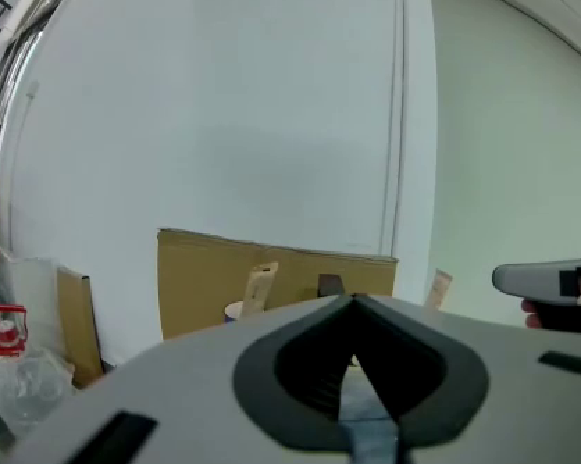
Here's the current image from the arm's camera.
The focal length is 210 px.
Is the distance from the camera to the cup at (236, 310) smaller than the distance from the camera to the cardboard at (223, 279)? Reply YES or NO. YES
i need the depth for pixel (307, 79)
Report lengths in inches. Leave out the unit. 18.6
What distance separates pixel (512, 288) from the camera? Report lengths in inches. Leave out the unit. 4.3
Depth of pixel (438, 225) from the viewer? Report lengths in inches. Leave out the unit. 22.9
